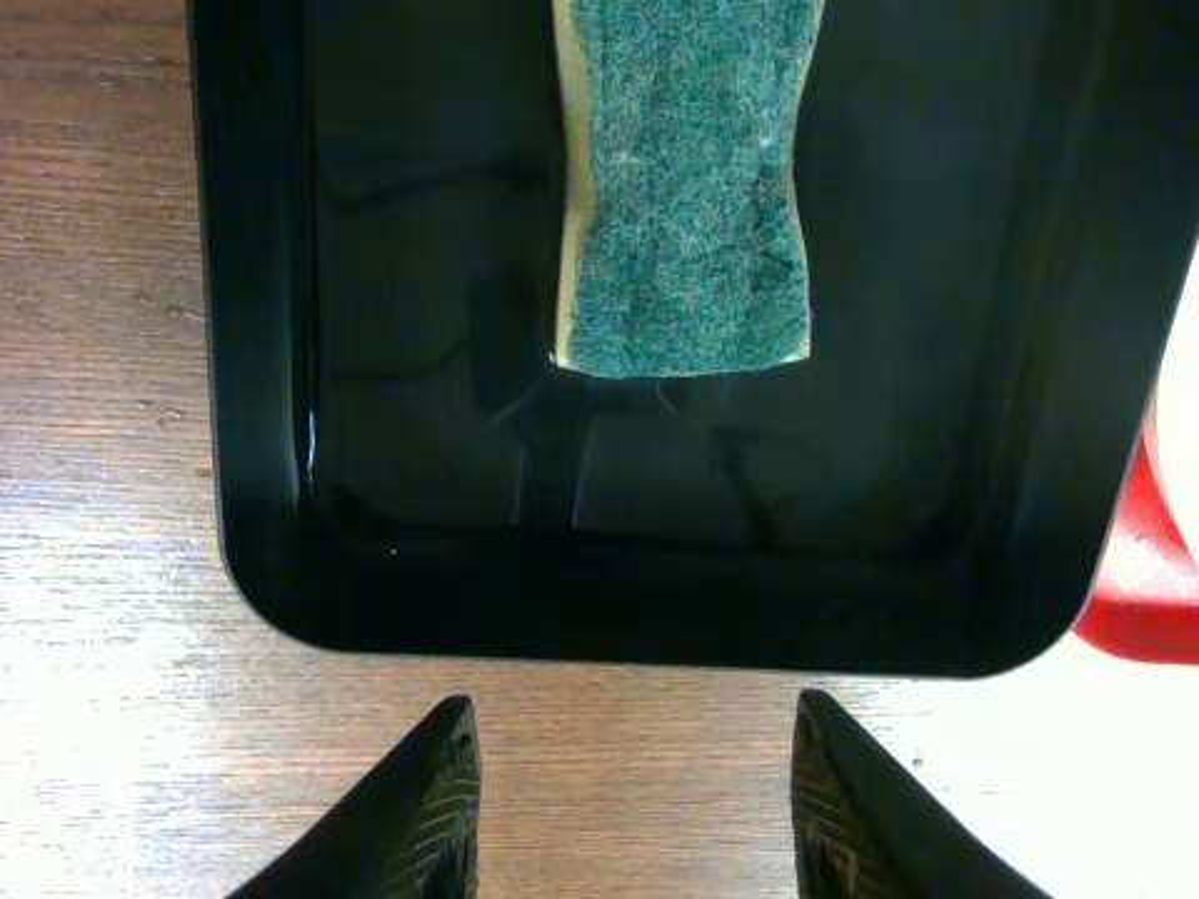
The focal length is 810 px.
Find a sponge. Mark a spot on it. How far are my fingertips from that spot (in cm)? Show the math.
Where the fingertips would meet: pixel (634, 738), depth: about 9.5 cm
Sponge: pixel (685, 283), depth: about 16.1 cm
Ahead = object depth - fingertip depth = 16.1 - 9.5 = 6.6 cm
Right of the fingertips: about 1.0 cm
Down from the fingertips: about -6.7 cm
Total distance = sqrt(ahead^2 + right^2 + down^2) = sqrt(6.6^2 + 1.0^2 + (-6.7)^2) = 9.5 cm
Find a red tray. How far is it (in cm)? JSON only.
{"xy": [1157, 620], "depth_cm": 22.7}
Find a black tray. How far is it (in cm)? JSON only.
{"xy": [830, 513], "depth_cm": 21.3}
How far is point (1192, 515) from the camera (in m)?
0.203
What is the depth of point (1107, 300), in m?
0.179
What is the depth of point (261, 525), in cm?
17.3
